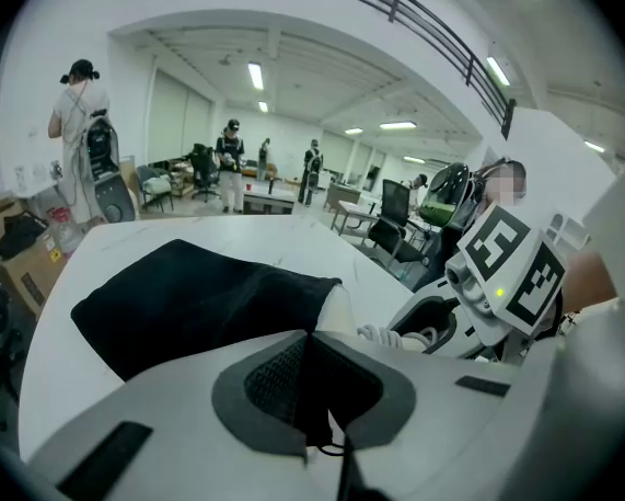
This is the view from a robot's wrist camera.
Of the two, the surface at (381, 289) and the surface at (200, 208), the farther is the surface at (200, 208).
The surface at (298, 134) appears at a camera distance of 5.01 metres.
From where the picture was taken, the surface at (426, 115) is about 2.44 metres away.
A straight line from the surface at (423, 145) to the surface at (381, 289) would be 6.04 metres long.
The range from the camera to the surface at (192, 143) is 3.46 metres.
